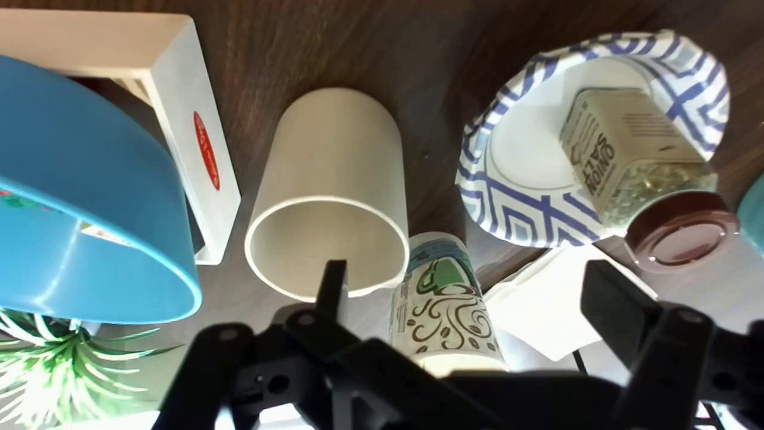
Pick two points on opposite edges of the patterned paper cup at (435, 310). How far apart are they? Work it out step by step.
Actual size ≈ 6.7 cm
Edge pixels: (389, 327), (481, 295)
Size in the image = √((481 - 389)² + (327 - 295)²) = 97 px
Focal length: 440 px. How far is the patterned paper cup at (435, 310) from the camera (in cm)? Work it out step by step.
Distance from the camera = focal length · actual size / size in the image = 440 · 6.7 / 97 = 30.4 cm
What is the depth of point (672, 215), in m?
0.192
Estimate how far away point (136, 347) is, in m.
0.965
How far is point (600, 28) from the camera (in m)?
0.239
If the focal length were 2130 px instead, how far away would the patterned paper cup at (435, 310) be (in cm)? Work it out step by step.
Distance from the camera = focal length · actual size / size in the image = 2130 · 6.7 / 97 = 147.1 cm
